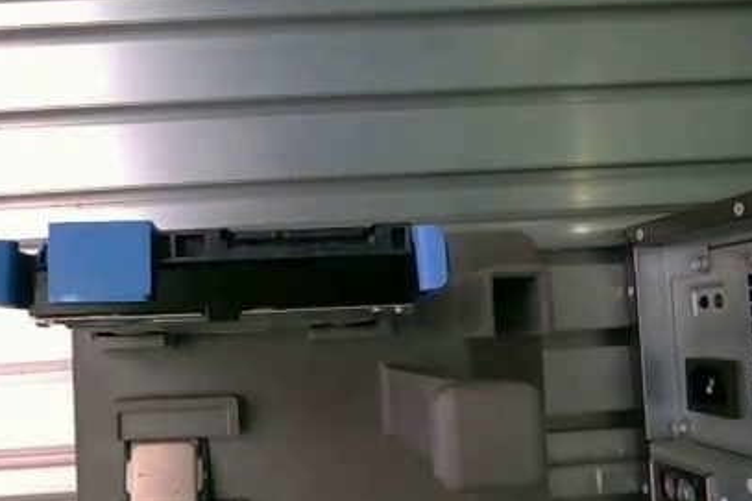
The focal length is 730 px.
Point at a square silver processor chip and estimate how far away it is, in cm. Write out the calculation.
Pixel: (165, 468)
Edge pixels: (126, 477), (202, 477)
Size in the image = 202 - 126 = 76 px
Actual size ≈ 3.3 cm
Depth = focal length · actual size / size in the image = 730 · 3.3 / 76 = 31.7 cm
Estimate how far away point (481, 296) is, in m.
0.304
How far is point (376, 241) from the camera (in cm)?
19.1
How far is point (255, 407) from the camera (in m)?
0.336
